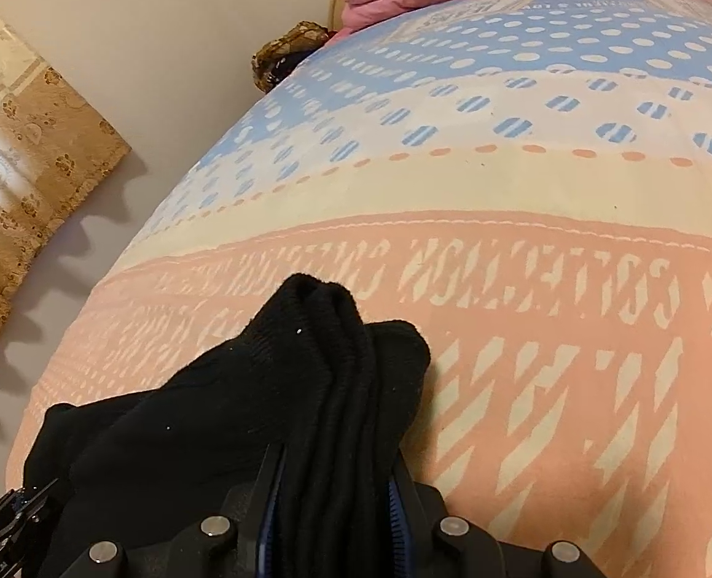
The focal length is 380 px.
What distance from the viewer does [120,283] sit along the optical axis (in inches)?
16.66

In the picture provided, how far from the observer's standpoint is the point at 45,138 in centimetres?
92.1

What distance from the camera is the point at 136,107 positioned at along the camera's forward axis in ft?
4.028

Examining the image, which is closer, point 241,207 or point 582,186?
point 582,186

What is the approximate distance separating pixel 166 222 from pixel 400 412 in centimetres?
47.3

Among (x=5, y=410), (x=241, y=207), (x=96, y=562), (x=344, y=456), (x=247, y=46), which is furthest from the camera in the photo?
(x=247, y=46)

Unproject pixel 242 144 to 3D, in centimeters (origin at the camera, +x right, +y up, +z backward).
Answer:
(-16.4, 22.5, -53.3)

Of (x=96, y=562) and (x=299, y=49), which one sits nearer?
(x=96, y=562)

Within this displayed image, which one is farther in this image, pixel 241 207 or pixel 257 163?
pixel 257 163

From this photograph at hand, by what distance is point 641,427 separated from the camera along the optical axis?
87 millimetres

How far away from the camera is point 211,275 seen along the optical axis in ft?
0.933

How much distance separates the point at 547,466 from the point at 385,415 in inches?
2.14

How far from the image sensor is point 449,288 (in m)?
0.161

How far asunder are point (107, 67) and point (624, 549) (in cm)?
176.8

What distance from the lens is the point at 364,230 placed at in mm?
218

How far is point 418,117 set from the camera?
0.293m

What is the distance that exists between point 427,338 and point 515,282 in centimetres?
4.4

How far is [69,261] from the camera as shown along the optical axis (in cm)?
107.9

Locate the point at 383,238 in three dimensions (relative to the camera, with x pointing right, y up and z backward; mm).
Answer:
(15, 27, -205)

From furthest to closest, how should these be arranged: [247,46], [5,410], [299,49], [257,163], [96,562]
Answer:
[247,46], [299,49], [5,410], [257,163], [96,562]

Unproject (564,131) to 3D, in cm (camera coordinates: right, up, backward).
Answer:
(12.9, 10.4, -19.9)

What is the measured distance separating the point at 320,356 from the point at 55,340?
4.591ft

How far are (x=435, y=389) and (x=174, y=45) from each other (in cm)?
185.0
